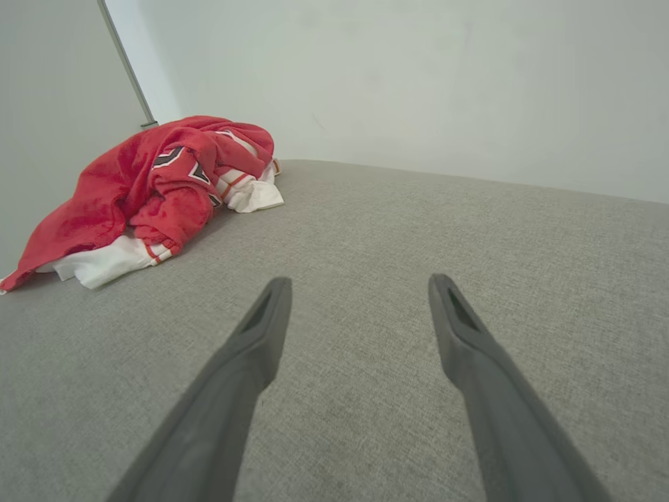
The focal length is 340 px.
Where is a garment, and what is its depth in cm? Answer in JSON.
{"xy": [136, 189], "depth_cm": 33.2}
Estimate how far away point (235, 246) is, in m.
0.291
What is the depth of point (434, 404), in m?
0.149
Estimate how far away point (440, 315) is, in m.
0.095
